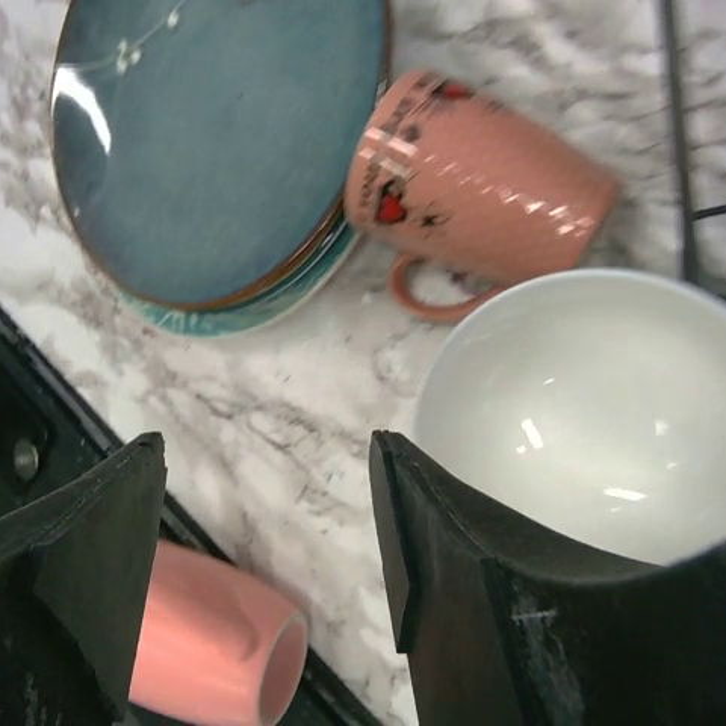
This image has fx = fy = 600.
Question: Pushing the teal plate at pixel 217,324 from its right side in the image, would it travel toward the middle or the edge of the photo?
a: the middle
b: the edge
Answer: b

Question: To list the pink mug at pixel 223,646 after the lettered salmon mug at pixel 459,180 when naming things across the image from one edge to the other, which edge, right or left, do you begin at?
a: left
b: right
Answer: b

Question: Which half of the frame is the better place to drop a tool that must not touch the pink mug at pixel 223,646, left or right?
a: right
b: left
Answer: a

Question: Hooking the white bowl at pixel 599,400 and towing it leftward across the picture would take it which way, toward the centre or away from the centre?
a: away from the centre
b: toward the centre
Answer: b

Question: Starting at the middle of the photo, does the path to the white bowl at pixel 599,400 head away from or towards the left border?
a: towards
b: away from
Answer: b

